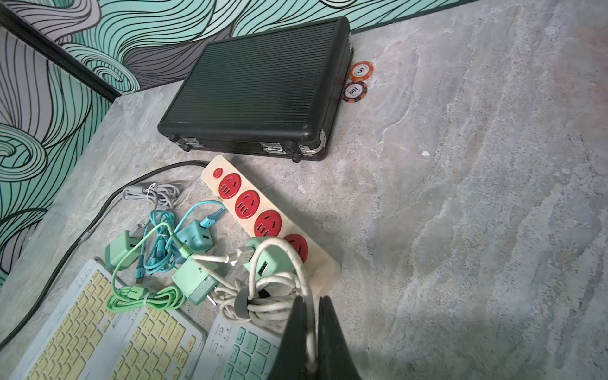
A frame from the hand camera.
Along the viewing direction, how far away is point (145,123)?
Approximately 51.1 cm
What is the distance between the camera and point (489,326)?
Approximately 18.4 cm
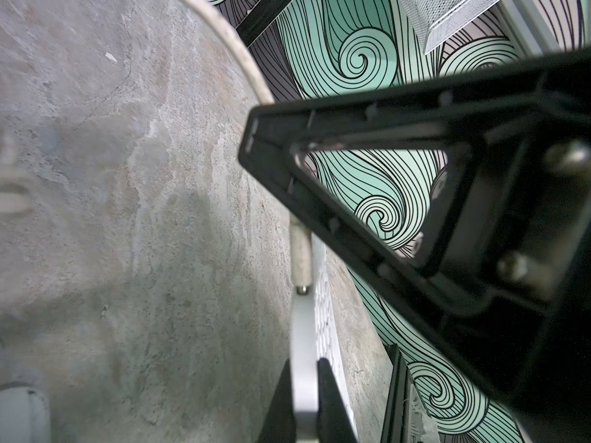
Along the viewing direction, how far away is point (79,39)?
Approximately 21.2 cm
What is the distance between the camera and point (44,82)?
Approximately 17.4 cm
